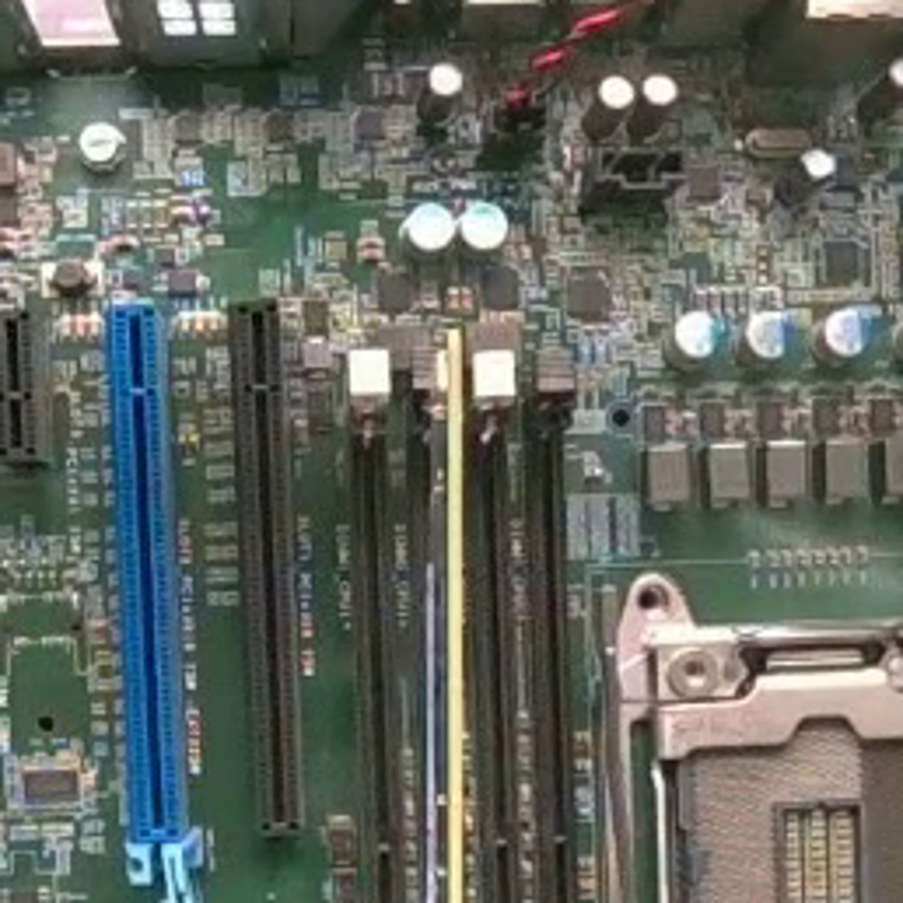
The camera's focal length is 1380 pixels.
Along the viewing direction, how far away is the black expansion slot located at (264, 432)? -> 237 mm
